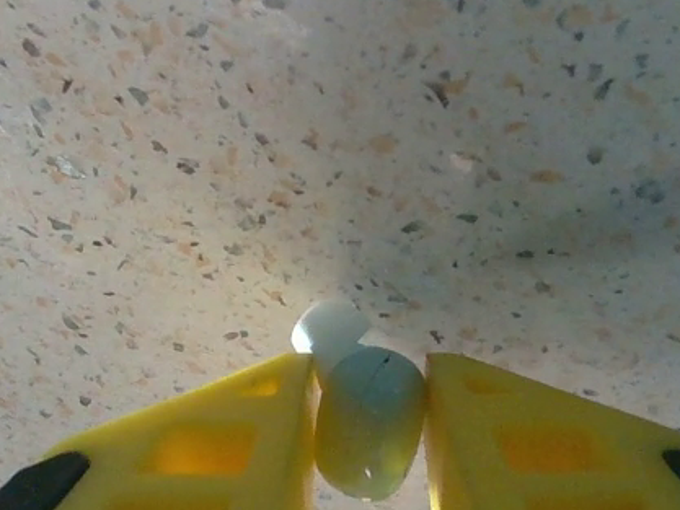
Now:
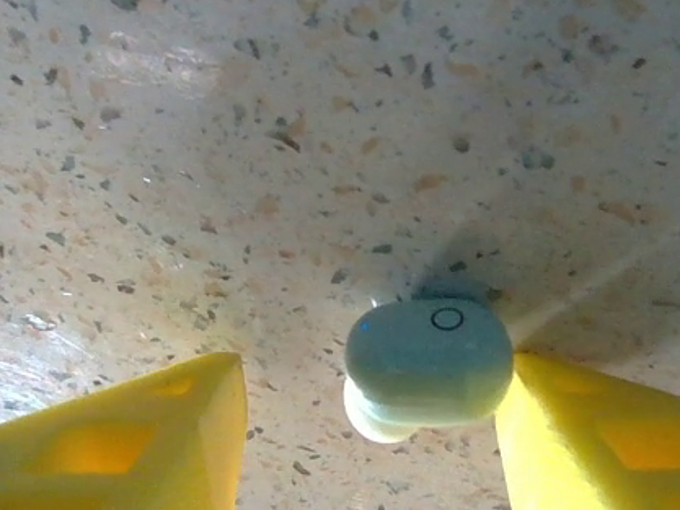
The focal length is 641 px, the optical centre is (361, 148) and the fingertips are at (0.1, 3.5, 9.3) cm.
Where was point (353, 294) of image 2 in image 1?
[415, 246]
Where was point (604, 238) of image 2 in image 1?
[662, 273]
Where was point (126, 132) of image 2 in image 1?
[281, 25]
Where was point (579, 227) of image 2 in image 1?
[648, 257]
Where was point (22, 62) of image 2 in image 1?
out of view
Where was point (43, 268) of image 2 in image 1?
[104, 118]
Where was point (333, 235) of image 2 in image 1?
[429, 190]
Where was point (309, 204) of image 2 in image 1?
[424, 156]
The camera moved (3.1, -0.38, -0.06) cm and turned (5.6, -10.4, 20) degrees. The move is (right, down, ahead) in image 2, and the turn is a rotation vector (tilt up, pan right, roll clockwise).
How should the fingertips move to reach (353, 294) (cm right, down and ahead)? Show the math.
Match in image 1: (415, 246)
Lens distortion: small
Without the rotation = (415, 246) rotated by (-5.6, 10.4, -20) degrees = (579, 268)
Disparity in x = 579 - 353 = 226 px
Pixels from centre = 579 - 361 = 218 px
Depth = (focal length * move right - pixels from centre * move ahead) / disparity = (641 * 3.1 - 218 * (-0.06)) / 226 = (1987.1 - (-13.08)) / 226 = 2000.18 / 226 = 8.9 cm
Right of the camera = (x - centre x) * depth / focal length = (353 - 361) * 8.9 / 641 = -0.1 cm
Down from the camera = (y - centre y) * depth / focal length = (294 - 148) * 8.9 / 641 = 2.0 cm
From the fingertips = (right, down, depth) - fingertips = (-0.1, 2.0, 8.9) - (0.1, 3.5, 9.3) = (-0.2, -1.5, -0.4) cm
Between the fingers? maybe
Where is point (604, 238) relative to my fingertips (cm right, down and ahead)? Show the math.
Match in image 1: (662, 273)
Lens distortion: small
Without the rotation = (662, 273) rotated by (-5.6, 10.4, -20) degrees = (865, 208)
Disparity in x = 865 - 604 = 261 px
Pixels from centre = 865 - 361 = 504 px
Depth = (focal length * move right - pixels from centre * move ahead) / disparity = (641 * 3.1 - 504 * (-0.06)) / 261 = (1987.1 - (-30.24)) / 261 = 2017.34 / 261 = 7.7 cm
Right of the camera = (x - centre x) * depth / focal length = (604 - 361) * 7.7 / 641 = 2.9 cm
Down from the camera = (y - centre y) * depth / focal length = (238 - 148) * 7.7 / 641 = 1.1 cm
From the fingertips = (right, down, depth) - fingertips = (2.9, 1.1, 7.7) - (0.1, 3.5, 9.3) = (2.8, -2.4, -1.6) cm
Between the fingers? no
